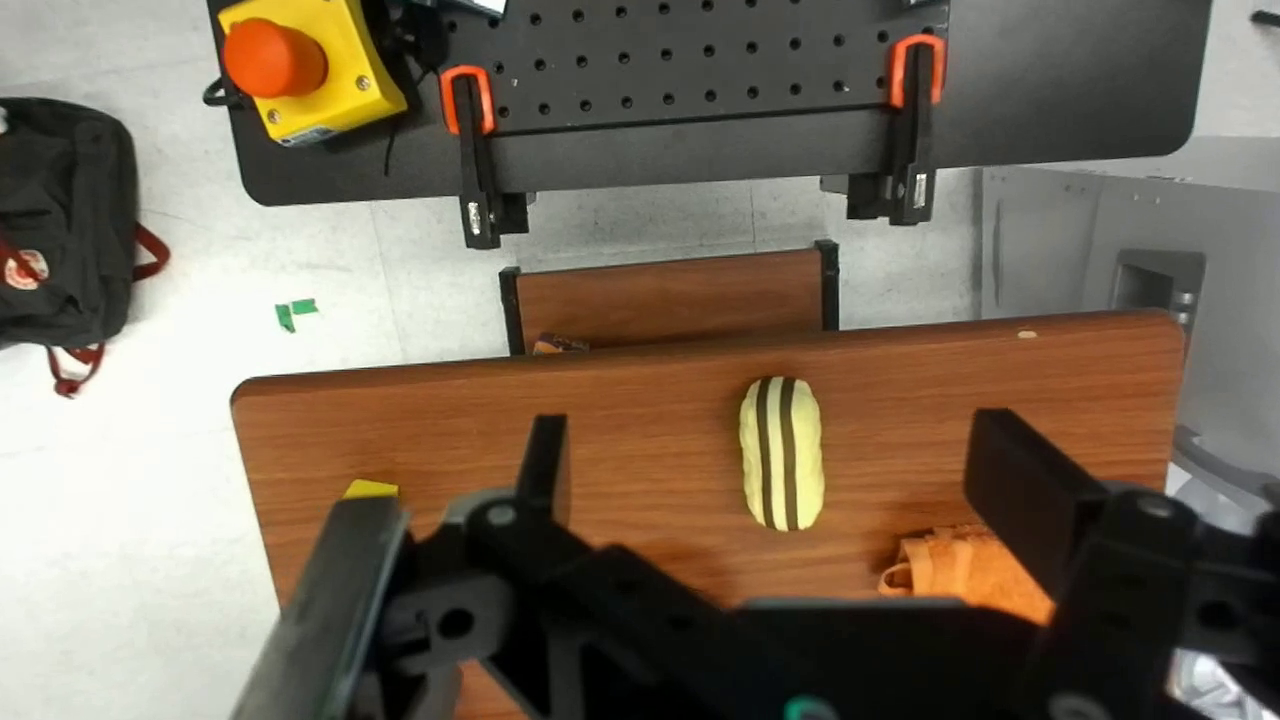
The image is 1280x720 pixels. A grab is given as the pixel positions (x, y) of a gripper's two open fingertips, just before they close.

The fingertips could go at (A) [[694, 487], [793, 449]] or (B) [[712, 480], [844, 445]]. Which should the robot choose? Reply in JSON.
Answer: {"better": "B", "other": "finger_hits_object"}

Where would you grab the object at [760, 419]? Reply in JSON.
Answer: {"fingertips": [[723, 449], [829, 440]]}

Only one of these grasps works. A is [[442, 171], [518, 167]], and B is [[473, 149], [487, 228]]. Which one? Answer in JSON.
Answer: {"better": "A", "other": "too_narrow"}

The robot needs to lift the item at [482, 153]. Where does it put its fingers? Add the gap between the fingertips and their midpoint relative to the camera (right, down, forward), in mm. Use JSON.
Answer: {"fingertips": [[450, 160], [507, 158]], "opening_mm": 37, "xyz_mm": [-104, -130, 469]}

